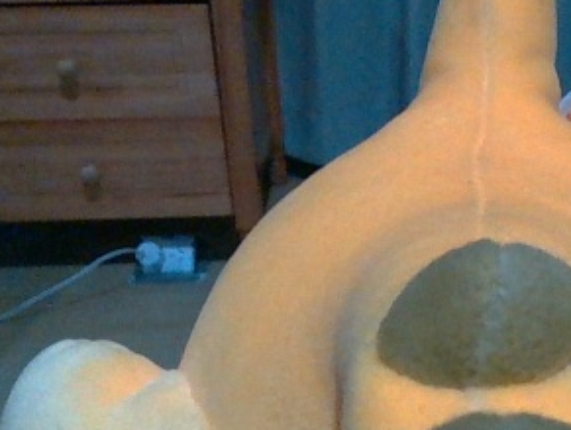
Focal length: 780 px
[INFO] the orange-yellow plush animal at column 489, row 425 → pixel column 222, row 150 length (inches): 47.0
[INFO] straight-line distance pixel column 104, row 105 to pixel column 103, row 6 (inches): 5.5
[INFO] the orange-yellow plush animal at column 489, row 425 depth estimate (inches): 2.5
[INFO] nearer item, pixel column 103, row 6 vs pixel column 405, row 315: pixel column 405, row 315
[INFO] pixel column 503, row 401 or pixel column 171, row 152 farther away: pixel column 171, row 152
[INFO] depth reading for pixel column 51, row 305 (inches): 48.7
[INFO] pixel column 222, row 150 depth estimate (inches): 49.1
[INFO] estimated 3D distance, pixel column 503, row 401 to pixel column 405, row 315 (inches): 0.5
